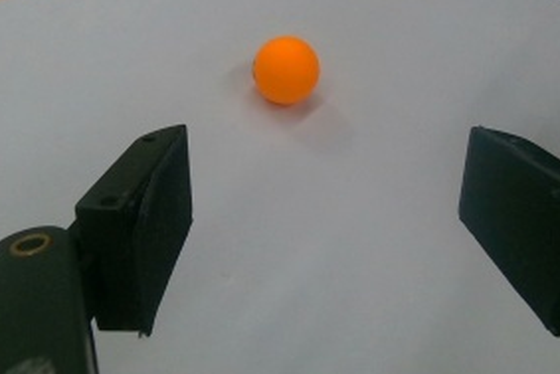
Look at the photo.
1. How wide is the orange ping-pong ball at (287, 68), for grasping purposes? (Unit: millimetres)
Approximately 38 mm.
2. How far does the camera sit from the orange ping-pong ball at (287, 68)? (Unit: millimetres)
Approximately 245 mm.
